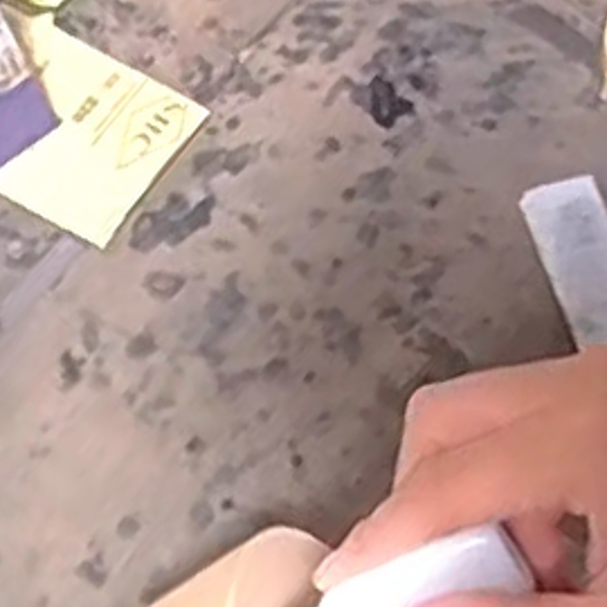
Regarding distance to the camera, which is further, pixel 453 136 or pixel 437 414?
pixel 453 136

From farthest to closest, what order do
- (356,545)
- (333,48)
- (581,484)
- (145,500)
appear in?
(333,48) > (145,500) > (356,545) > (581,484)

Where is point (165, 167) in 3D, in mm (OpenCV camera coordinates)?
(-75, -74, 696)

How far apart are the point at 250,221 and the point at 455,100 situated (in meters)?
0.131

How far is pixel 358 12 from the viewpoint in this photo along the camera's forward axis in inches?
28.34

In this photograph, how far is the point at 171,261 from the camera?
0.678 meters

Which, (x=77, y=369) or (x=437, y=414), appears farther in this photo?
(x=77, y=369)

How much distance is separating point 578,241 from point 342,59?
6.60 inches

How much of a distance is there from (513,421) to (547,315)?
32.9cm

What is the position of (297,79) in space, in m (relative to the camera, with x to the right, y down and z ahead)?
(-0.003, -0.125, 0.706)

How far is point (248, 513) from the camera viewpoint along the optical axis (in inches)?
25.14

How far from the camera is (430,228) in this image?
2.212 feet

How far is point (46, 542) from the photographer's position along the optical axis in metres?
0.635

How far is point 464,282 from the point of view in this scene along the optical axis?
666mm

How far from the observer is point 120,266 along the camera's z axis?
68.0cm

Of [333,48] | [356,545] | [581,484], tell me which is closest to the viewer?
[581,484]

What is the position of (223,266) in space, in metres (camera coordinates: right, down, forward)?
(-0.042, -0.020, 0.675)

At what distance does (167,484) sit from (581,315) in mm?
225

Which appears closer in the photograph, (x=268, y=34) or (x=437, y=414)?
(x=437, y=414)

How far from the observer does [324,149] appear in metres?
0.691

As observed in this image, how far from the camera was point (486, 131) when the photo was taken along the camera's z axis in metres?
0.686

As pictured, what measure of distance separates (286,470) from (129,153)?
0.189 m
